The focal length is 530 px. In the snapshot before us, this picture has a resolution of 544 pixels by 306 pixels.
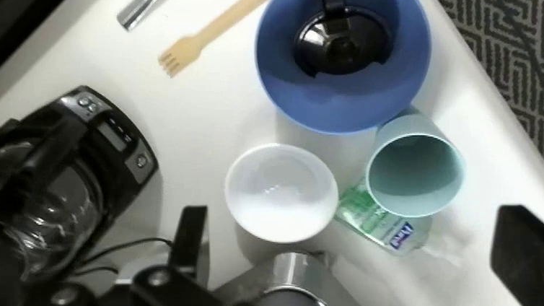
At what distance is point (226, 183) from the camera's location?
2.108 feet

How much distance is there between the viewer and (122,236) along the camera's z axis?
0.737 metres

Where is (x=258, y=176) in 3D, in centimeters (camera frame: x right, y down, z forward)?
(-1.7, 2.9, 65.9)

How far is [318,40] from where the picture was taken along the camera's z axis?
0.557m

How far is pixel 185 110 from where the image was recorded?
0.643 meters

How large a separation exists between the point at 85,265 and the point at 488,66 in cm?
121.1

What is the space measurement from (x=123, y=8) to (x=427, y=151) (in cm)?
37.6

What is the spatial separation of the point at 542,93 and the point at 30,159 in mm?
1422

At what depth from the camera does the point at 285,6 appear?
53.6cm

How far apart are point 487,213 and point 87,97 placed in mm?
497

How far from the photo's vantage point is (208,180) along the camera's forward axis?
0.681 metres

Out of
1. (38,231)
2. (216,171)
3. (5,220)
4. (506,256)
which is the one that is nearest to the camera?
(506,256)

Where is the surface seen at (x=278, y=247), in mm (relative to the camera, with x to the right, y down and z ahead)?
(8, 126, 707)

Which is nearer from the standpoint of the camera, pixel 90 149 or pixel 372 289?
pixel 90 149

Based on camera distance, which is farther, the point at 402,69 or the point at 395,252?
the point at 395,252

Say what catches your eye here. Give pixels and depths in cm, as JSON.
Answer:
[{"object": "bench", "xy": [191, 117], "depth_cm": 64.7}, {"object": "green-labelled bottle", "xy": [374, 221], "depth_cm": 62.5}, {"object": "teal cup", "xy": [415, 170], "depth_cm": 57.4}]

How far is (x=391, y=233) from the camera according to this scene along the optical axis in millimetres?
628

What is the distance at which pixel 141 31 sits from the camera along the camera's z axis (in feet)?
1.993
